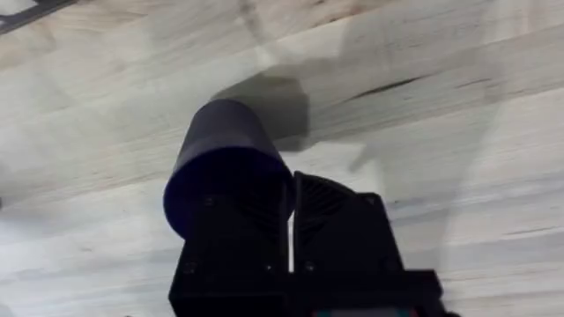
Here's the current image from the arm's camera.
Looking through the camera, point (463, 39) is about 22 cm away.
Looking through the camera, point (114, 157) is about 32 cm away.
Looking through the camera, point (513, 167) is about 27 cm away.
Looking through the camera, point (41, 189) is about 35 cm away.
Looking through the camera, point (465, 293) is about 35 cm away.
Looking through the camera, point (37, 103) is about 29 cm away.
